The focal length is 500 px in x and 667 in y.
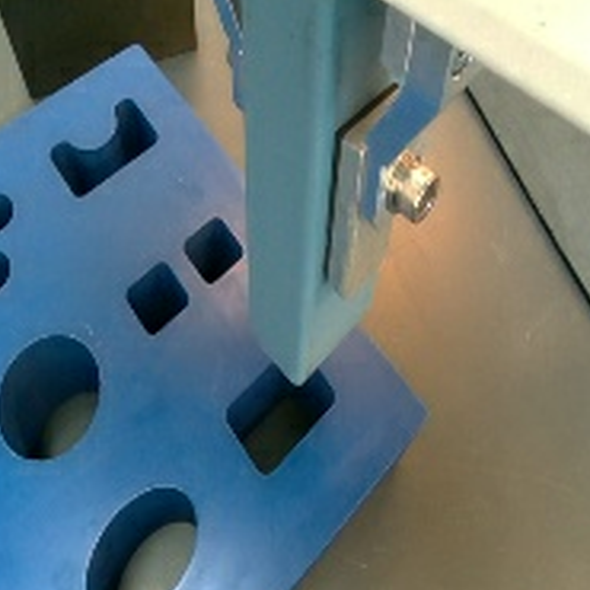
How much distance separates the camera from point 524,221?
332 mm

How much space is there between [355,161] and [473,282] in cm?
21.4

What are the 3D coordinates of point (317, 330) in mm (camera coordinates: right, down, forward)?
(7, 9, 167)

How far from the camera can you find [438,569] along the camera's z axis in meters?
0.241

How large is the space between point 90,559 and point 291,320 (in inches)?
4.17

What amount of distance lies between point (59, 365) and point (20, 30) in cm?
17.7

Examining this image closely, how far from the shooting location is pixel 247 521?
0.638 feet

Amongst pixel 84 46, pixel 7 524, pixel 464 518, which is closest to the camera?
pixel 7 524

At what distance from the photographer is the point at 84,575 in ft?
0.595

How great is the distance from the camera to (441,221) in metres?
0.326

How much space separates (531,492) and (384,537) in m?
0.081

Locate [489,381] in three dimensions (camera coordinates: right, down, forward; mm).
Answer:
(110, 37, 284)

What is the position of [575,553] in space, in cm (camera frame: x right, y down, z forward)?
(14.1, 9.8, 24.9)

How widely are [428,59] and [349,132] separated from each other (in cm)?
2.6

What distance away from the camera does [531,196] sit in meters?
0.336

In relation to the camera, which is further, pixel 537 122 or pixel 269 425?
pixel 537 122

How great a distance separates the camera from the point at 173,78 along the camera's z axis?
35.9 centimetres

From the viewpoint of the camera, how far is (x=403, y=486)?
25.5cm

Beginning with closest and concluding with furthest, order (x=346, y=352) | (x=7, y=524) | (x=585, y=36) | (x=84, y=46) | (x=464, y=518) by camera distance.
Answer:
(x=585, y=36)
(x=7, y=524)
(x=346, y=352)
(x=464, y=518)
(x=84, y=46)

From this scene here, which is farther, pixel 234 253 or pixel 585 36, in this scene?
pixel 234 253

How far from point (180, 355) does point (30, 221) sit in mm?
94

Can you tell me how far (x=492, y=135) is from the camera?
0.360 meters

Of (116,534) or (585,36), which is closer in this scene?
(585,36)
